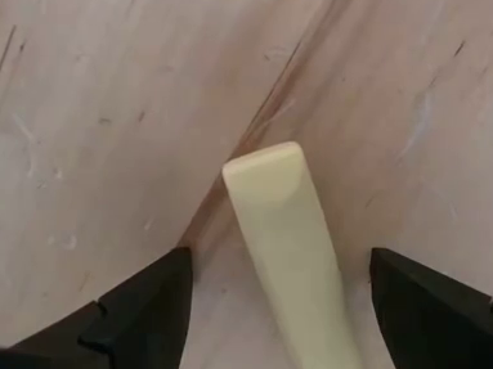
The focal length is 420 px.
[INFO] claw tip to the pale yellow handle at x=294, y=271 distance: 1.1 centimeters
